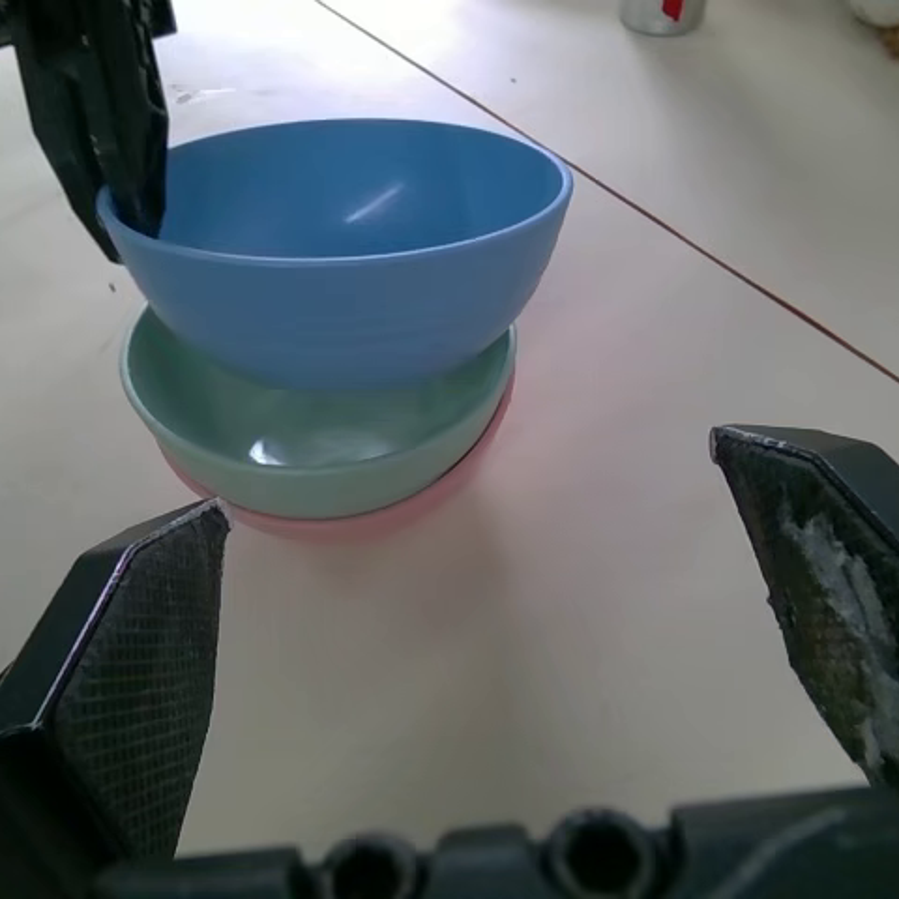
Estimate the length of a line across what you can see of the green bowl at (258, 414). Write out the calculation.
True size ~ 10.8 cm
Edge pixels: (133, 409), (489, 426)
Apparent size = sqrt((489 - 133)**2 + (426 - 409)**2) = 356 px
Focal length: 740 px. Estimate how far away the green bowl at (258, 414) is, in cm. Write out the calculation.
Distance = focal length * true size / apparent size = 740 * 10.8 / 356 = 22.4 cm
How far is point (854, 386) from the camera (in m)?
0.317
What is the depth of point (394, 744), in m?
0.227
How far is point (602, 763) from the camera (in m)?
0.223
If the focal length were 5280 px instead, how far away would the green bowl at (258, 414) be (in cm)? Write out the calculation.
Distance = focal length * true size / apparent size = 5280 * 10.8 / 356 = 160.2 cm
